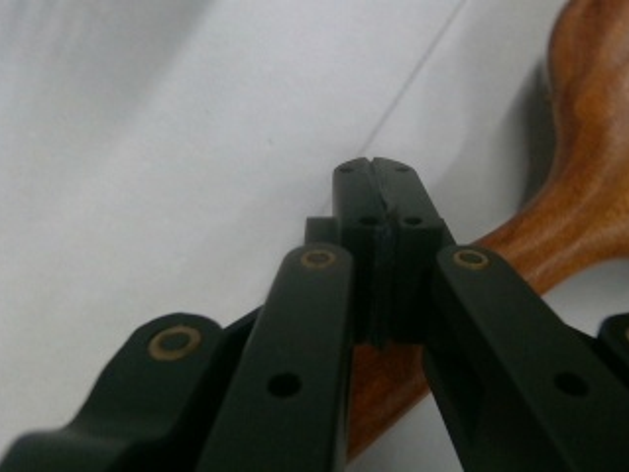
- Who is nearer to the camera, the spot at (572, 150) or the spot at (44, 406)?
- the spot at (572, 150)
- Distance of the spot at (608, 280) from the lens?
- 11.3 cm
- Distance from camera to the spot at (284, 170): does it exceed 27 cm? (Y/N)
- N
